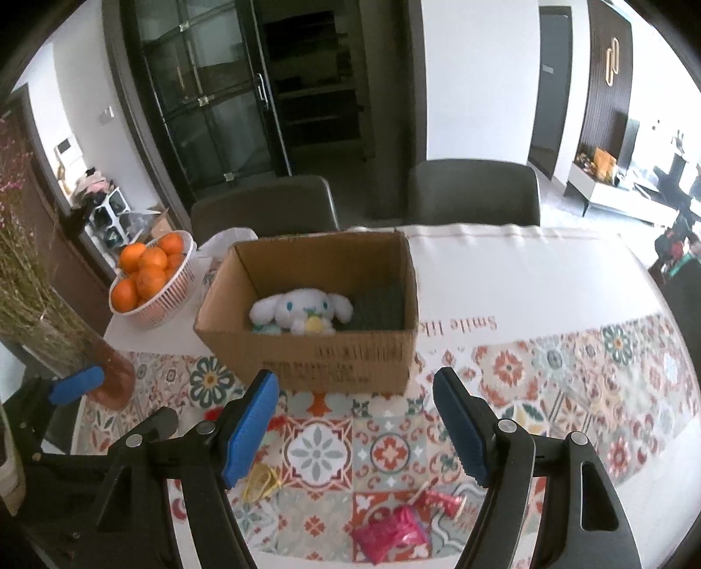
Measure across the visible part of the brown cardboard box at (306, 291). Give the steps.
Actual size ≈ 20.0 cm
Opposite edges: (306, 236), (306, 390)
Size in the image = 390 − 236 = 154 px
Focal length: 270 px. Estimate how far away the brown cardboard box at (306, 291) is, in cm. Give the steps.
Depth = focal length × actual size ÷ size in the image = 270 × 20.0 ÷ 154 = 35.1 cm
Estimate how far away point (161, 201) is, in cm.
130.6
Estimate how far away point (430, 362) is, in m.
0.37
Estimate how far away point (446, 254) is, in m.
0.50
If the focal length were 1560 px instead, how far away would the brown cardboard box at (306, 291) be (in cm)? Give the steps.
Depth = focal length × actual size ÷ size in the image = 1560 × 20.0 ÷ 154 = 202.6 cm
